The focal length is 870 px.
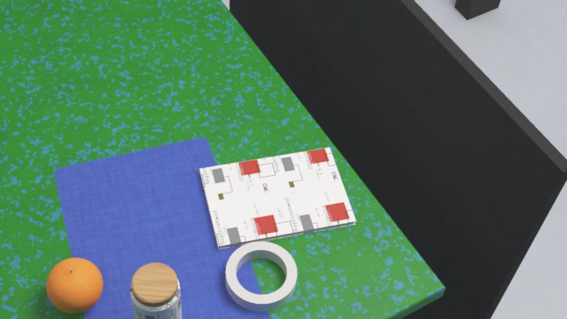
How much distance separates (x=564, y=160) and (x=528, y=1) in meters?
1.573

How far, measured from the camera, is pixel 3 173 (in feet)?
4.569

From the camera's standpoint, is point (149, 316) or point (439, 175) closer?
point (149, 316)

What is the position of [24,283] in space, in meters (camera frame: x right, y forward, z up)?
(-0.381, 1.277, -0.182)

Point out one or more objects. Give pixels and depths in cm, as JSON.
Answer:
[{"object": "jar", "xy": [155, 292], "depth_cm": 111.0}, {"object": "book", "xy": [275, 197], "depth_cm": 138.5}]

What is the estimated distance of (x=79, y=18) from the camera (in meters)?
1.616

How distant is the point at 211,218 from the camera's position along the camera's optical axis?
135.5 cm

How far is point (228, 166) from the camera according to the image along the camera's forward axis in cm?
141.7

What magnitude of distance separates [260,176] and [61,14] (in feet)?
1.721

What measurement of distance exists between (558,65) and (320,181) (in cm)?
134.4

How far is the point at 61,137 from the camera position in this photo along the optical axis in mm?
1444

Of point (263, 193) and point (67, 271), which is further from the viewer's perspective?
point (263, 193)

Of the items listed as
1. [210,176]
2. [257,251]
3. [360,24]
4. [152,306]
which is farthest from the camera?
[360,24]

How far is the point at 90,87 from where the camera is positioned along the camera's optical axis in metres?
1.514

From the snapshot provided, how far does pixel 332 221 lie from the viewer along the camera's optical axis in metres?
1.364

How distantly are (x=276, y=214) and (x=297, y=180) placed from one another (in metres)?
0.077

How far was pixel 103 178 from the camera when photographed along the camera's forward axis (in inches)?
55.06

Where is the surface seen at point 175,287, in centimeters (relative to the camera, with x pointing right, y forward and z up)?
(-13.9, 111.7, -16.5)
